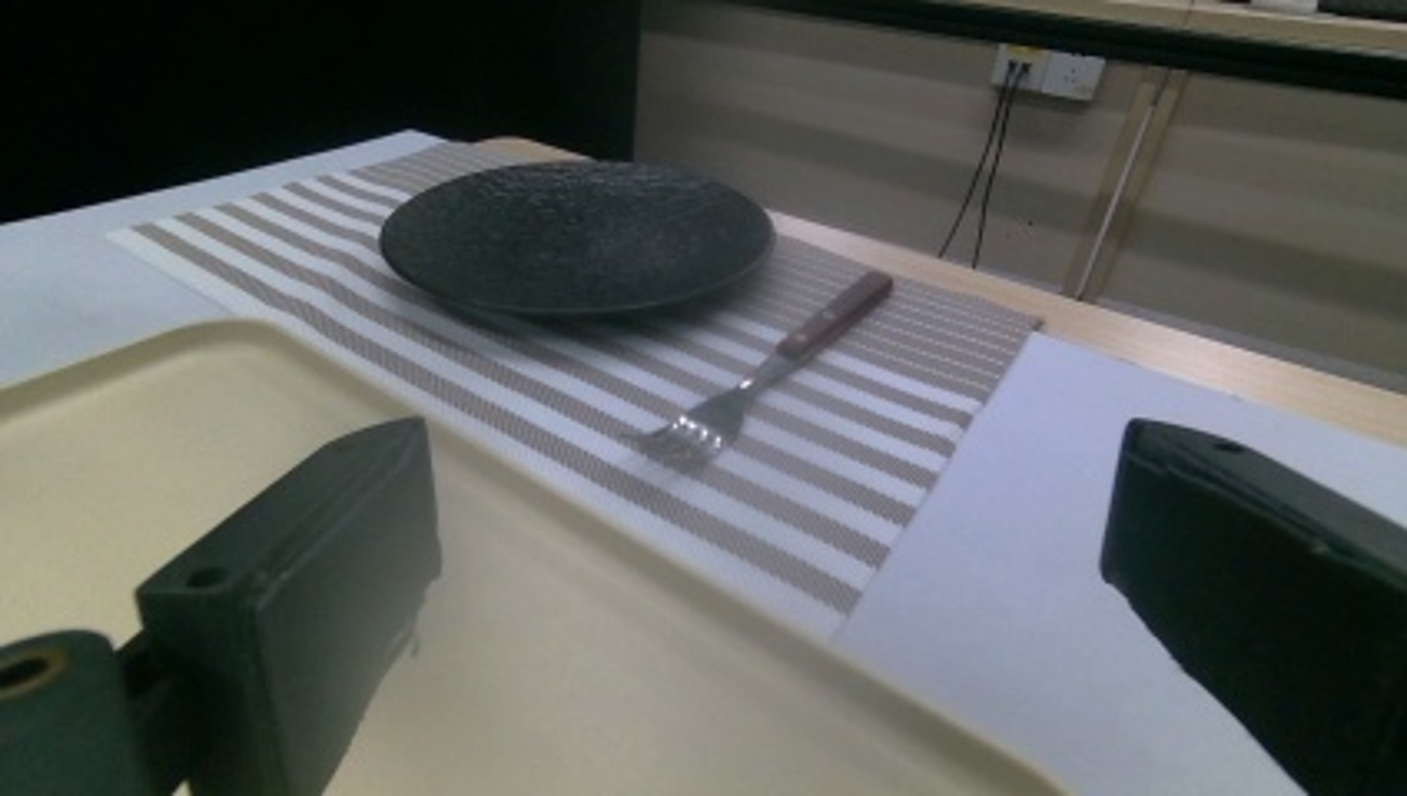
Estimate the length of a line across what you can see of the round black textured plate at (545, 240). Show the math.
Actual size ≈ 19.9 cm
Opposite edges: (383, 238), (771, 238)
Size in the image = 771 − 383 = 388 px
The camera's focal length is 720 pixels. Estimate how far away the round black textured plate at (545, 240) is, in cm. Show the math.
Distance from the camera = focal length × actual size / size in the image = 720 × 19.9 / 388 = 36.9 cm
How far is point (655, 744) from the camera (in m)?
0.175
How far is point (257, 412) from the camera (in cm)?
27.3
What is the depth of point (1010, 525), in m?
0.247
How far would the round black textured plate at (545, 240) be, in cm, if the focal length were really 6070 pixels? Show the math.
Distance from the camera = focal length × actual size / size in the image = 6070 × 19.9 / 388 = 311.3 cm
